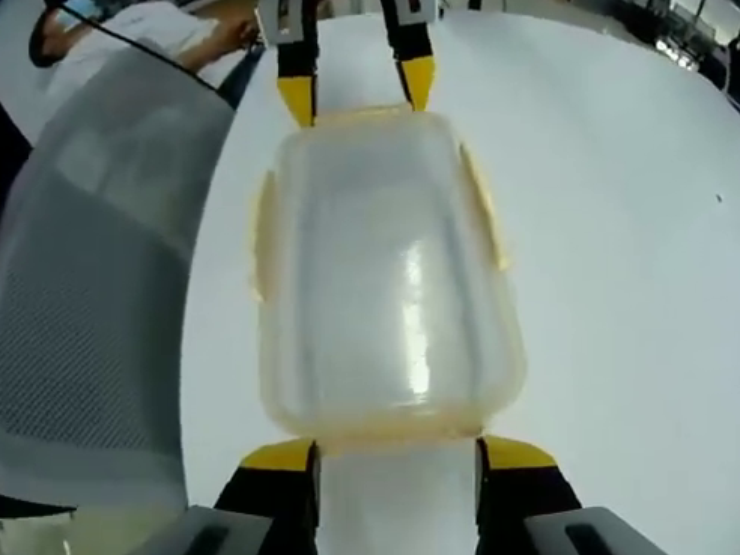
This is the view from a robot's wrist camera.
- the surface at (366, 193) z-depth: 0.210 meters
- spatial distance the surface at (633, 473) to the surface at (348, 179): 0.295 meters
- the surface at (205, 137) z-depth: 0.311 meters
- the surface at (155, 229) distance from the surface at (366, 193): 0.198 meters
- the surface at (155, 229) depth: 0.242 meters
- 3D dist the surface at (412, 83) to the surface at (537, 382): 0.202 meters
